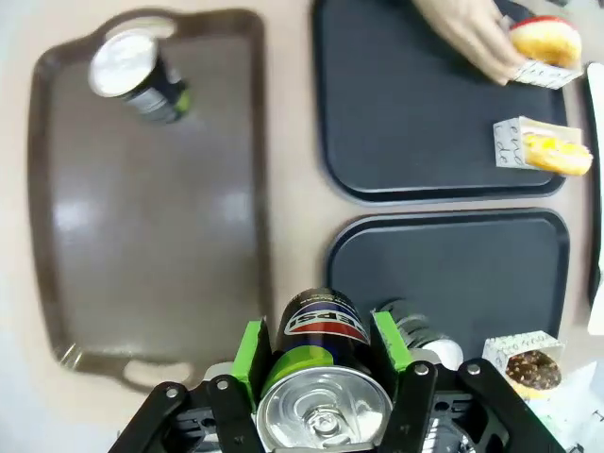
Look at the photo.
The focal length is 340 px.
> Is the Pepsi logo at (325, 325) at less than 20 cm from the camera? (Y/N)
Y
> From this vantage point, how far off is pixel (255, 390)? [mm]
Approx. 103 mm
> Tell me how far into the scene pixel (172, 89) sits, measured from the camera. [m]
Approx. 0.262 m
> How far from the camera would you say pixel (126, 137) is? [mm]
Approx. 322 mm
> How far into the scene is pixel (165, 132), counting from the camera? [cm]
Approx. 32.5 cm
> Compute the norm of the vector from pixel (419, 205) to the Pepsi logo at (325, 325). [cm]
Approx. 26.3 cm
